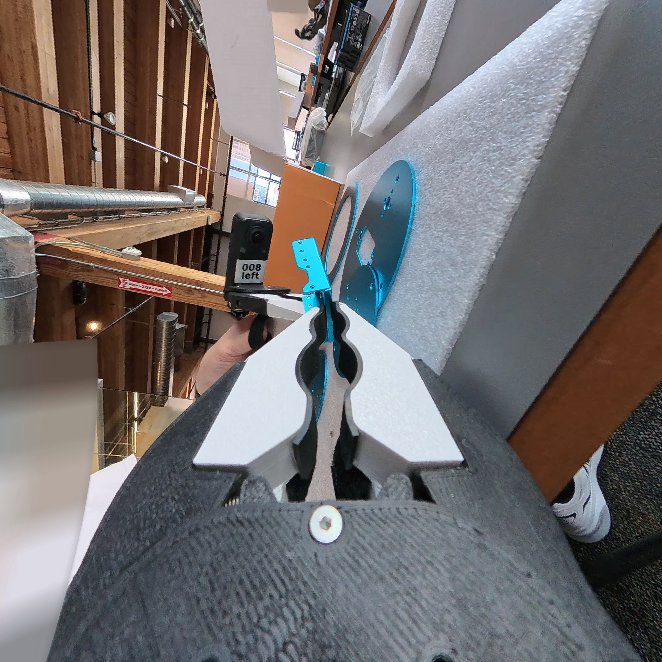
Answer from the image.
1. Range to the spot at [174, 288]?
Along the camera's viewing axis, the spot at [174, 288] is 266.8cm out.
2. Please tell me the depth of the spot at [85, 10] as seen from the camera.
The spot at [85, 10] is at a depth of 285.9cm.
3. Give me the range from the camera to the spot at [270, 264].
In camera coordinates, the spot at [270, 264] has a depth of 44.4cm.
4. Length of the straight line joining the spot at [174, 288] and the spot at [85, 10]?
Measured point to point, the spot at [174, 288] and the spot at [85, 10] are 306.9cm apart.
